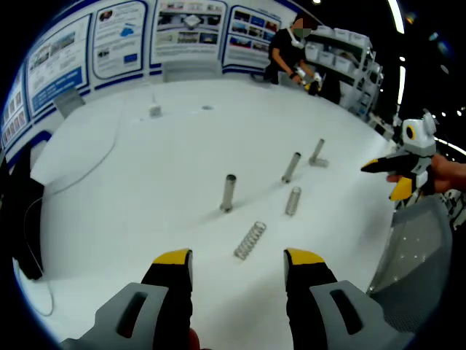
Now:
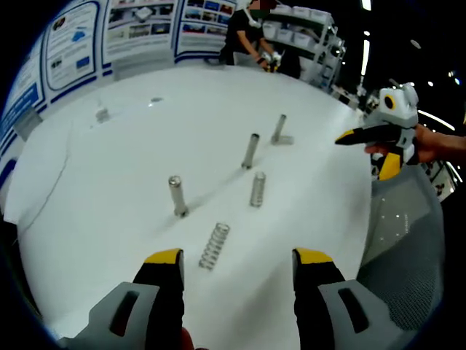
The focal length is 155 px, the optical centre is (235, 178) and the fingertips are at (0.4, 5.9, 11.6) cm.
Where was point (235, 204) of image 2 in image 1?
[272, 210]
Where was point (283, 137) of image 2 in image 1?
[319, 160]
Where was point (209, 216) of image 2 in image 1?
[249, 215]
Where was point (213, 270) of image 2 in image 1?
[245, 261]
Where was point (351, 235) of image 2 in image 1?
[366, 254]
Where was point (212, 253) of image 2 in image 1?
[247, 246]
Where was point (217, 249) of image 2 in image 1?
[251, 244]
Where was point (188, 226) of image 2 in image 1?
[230, 221]
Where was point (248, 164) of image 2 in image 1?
[287, 178]
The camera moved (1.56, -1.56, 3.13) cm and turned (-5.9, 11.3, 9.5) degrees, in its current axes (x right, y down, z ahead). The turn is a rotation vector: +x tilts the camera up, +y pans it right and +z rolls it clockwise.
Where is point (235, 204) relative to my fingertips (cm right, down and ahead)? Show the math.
Same point in image 1: (272, 210)
Lens distortion: small
With the camera's turn undone = (272, 210) rotated by (5.9, -11.3, -9.5) degrees = (244, 189)
Shift in y = 189 − 204 = -15 px
Pixels from centre = 189 − 178 = 11 px
Depth = (focal length × move down − pixels from centre × move ahead) / shift = (155 × (-1.56) − 11 × 3.13) / (-15) = (-241.8 − 34.43) / (-15) = -276.23 / (-15) = 18.4 cm
Right of the camera = (x − centre x) × depth / focal length = (235 − 235) × 18.4 / 155 = 0.0 cm
Down from the camera = (y − centre y) × depth / focal length = (204 − 178) × 18.4 / 155 = 3.1 cm
Offset = (right, down, depth) − fingertips = (0.0, 3.1, 18.4) − (0.4, 5.9, 11.6) = (-0.4, -2.8, 6.8) cm
Would closing now pinch that exact spot? no
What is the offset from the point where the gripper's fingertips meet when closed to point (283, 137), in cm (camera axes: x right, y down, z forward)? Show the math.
Same point in image 1: (319, 160)
Lens distortion: too large to triangulate
Depth by eye ≈ 30.7 cm
Right of the camera ≈ 10.1 cm
Down from the camera ≈ -8.6 cm
Offset = (right, down, depth) − fingertips = (10.1, -8.6, 30.7) − (0.4, 5.9, 11.6) = (9.7, -14.5, 19.1) cm
Would closing now pinch that exact spot? no
